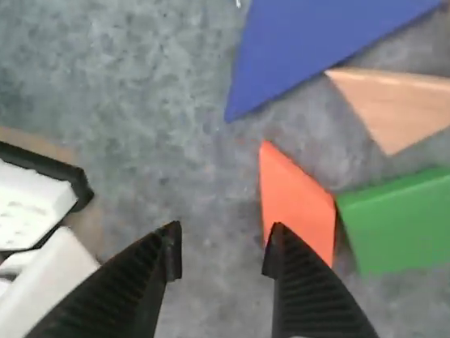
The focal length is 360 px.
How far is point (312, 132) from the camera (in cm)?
12.2
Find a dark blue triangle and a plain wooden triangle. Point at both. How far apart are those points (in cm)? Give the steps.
Dark blue triangle: pixel (321, 28), depth ≈ 9.6 cm
Plain wooden triangle: pixel (393, 105), depth ≈ 10.4 cm
Offset across the image ≈ 3.0 cm
Depth offset = 10.4 − 9.6 = 0.8 cm
Distance = √(offset across the image² + depth offset²) = √(3.0² + 0.8²) = 3.1 cm
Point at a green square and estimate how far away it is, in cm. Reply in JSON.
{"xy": [398, 219], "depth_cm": 12.3}
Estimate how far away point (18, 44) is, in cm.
12.5
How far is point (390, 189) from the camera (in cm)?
12.1
